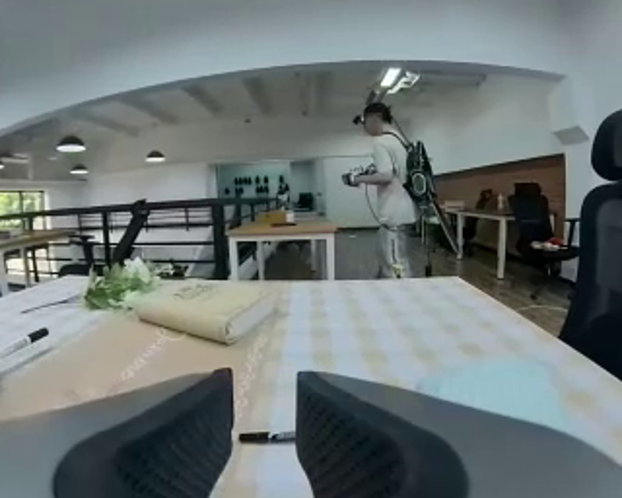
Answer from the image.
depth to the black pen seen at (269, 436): 24.6 centimetres.
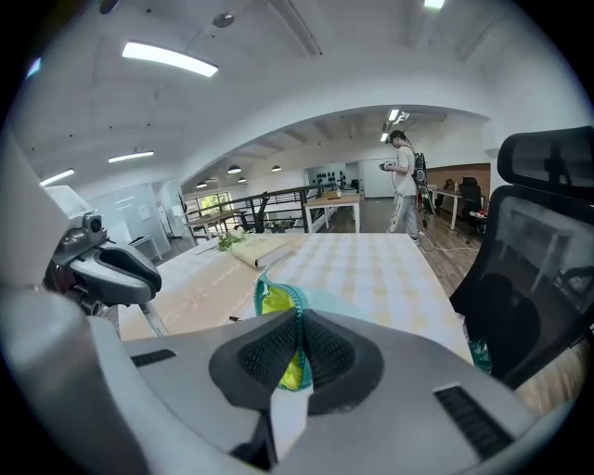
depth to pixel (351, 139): 401.0 centimetres.
